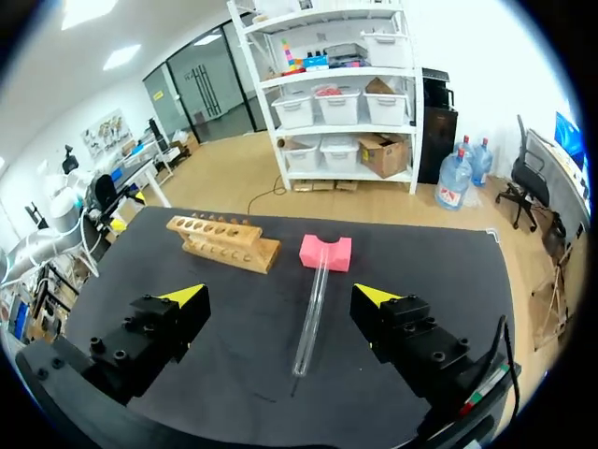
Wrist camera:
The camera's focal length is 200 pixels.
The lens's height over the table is 29 centimeters.
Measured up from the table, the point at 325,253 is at 2 centimeters.
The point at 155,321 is 24 centimeters above the table.
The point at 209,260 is 0 centimeters above the table.
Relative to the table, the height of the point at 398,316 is 21 centimeters.
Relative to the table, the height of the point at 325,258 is 2 centimeters.
